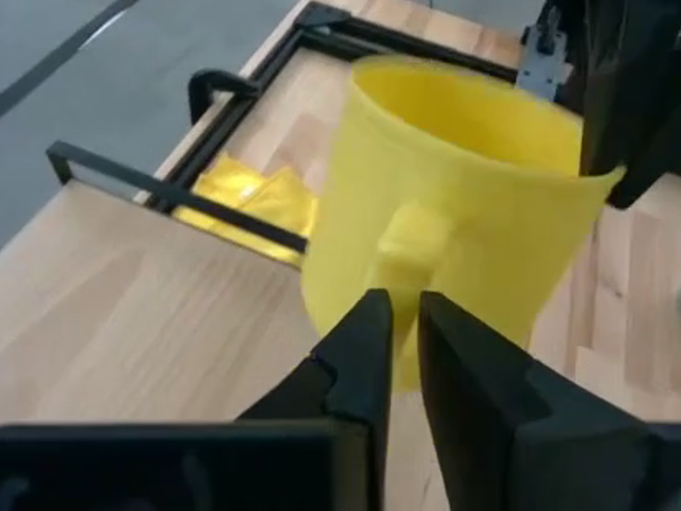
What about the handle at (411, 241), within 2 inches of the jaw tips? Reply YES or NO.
YES
